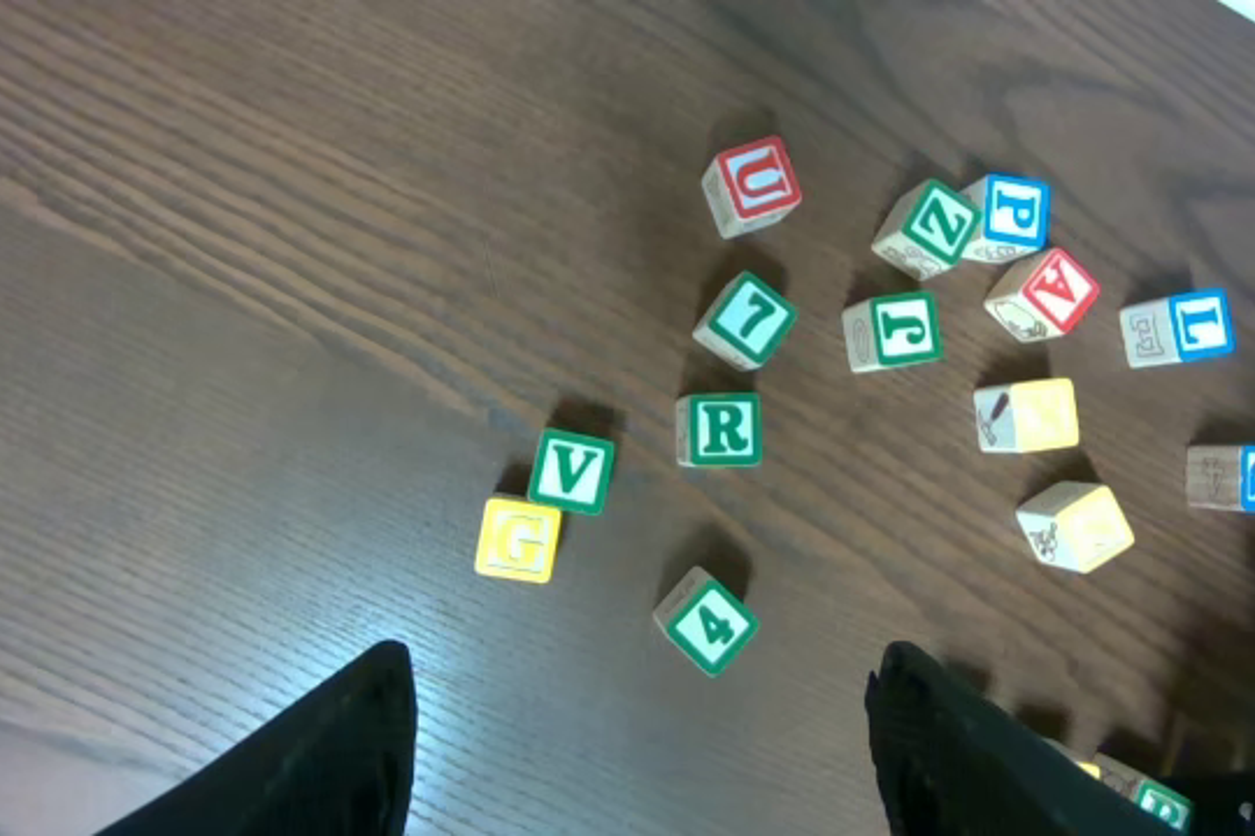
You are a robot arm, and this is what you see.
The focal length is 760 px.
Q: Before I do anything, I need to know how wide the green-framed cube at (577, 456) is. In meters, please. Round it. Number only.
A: 0.03
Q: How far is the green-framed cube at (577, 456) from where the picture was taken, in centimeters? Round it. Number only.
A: 30
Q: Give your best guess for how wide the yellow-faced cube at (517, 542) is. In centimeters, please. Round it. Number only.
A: 3
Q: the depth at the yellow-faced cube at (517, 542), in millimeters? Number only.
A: 300
